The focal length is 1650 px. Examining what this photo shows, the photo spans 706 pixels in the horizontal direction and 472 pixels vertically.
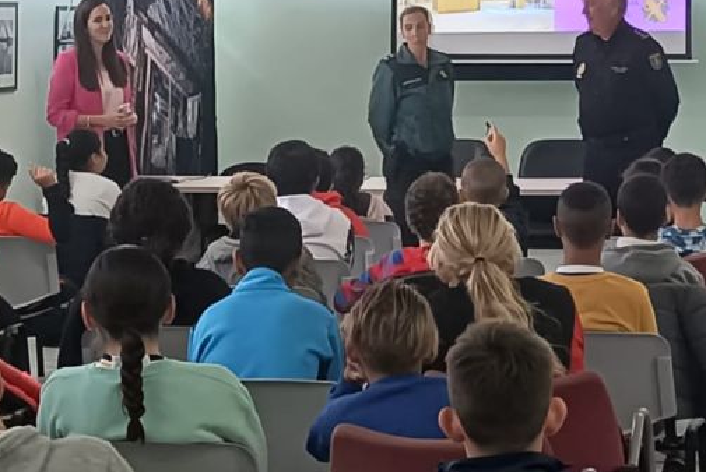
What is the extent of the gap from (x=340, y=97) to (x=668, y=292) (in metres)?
8.02

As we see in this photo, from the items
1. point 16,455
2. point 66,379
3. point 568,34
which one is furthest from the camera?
point 568,34

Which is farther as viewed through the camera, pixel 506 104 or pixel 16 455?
pixel 506 104

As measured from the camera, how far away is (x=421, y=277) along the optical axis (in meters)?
3.83

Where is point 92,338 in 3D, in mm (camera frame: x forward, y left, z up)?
(4505, 704, -278)

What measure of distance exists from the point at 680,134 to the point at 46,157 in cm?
461

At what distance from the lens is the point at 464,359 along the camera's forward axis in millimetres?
2411

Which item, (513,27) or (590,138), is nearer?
(590,138)

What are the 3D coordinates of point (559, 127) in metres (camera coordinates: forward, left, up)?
(12.06, -1.52, 0.80)

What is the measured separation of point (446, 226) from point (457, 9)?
8.03 meters

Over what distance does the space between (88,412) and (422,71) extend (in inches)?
197

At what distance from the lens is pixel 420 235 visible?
502 centimetres

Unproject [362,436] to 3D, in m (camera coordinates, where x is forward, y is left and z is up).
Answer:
(2.94, -0.02, -0.36)

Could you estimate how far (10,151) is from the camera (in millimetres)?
9653

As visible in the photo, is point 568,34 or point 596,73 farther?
point 568,34

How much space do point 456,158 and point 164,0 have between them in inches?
89.1

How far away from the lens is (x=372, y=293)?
318 cm

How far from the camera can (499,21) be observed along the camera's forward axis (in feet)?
38.2

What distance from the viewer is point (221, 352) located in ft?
12.9

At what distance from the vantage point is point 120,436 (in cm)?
309

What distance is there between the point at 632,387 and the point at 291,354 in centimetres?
88

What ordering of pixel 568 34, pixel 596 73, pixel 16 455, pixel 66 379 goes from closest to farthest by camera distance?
pixel 16 455, pixel 66 379, pixel 596 73, pixel 568 34

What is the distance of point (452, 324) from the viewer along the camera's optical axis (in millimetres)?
3631
